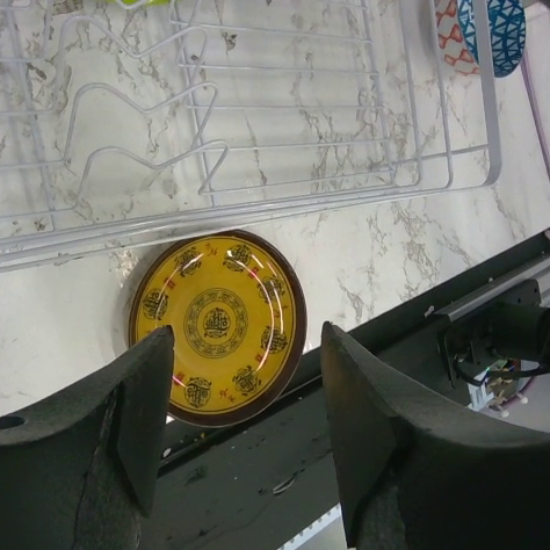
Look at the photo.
For this image, determine the depth of the dish rack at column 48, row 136. Reply in plain English.
Its depth is about 295 millimetres.
gripper to the dish rack: go left or go right? Reply in plain English.
Left, no doubt.
What's the straight-line gap from fingertip to the yellow-brown patterned plate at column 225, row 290? Reply in plain English.
210 millimetres away.
